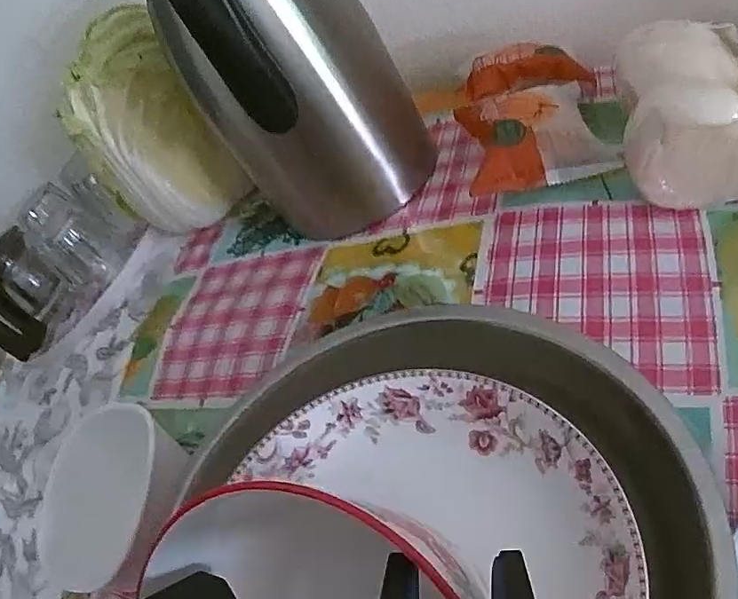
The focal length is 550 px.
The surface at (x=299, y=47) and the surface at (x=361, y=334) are 173 millimetres apart.
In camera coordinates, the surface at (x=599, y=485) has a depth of 157 millimetres.
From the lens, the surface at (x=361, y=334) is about 240 millimetres away.
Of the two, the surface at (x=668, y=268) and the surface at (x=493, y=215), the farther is the surface at (x=493, y=215).
